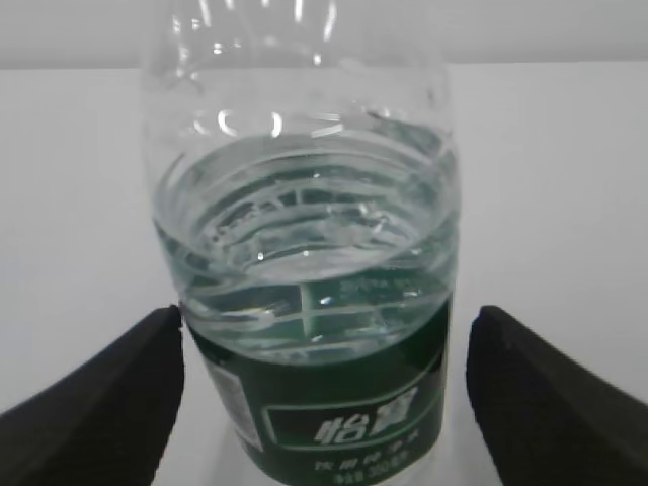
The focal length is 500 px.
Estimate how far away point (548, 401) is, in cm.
8.3
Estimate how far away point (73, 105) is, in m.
0.386
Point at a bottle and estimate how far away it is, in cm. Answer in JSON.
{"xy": [300, 154], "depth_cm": 30.1}
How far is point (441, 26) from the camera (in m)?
0.385
